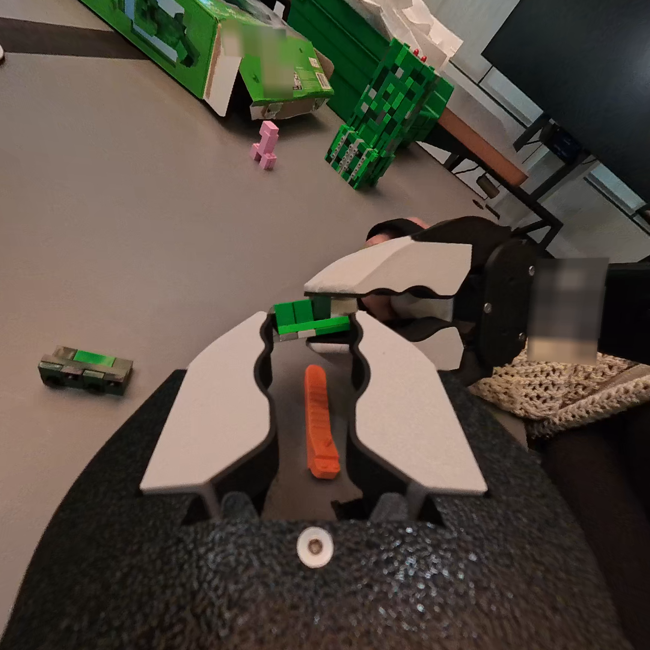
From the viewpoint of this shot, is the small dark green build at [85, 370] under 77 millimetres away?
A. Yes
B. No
B
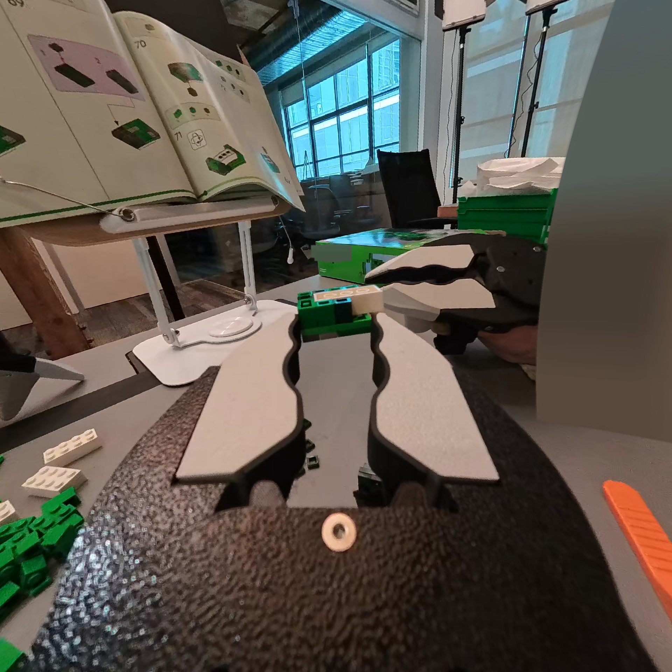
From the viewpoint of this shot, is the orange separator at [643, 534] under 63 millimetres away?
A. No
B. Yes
A
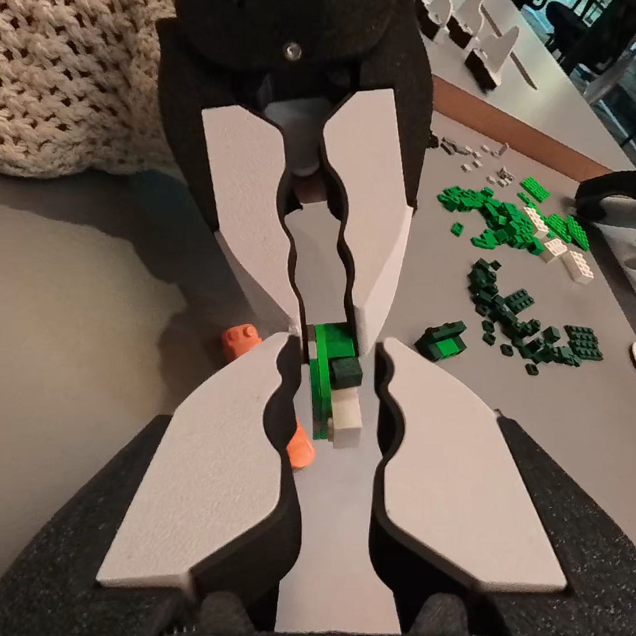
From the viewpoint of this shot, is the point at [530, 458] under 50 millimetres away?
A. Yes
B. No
B
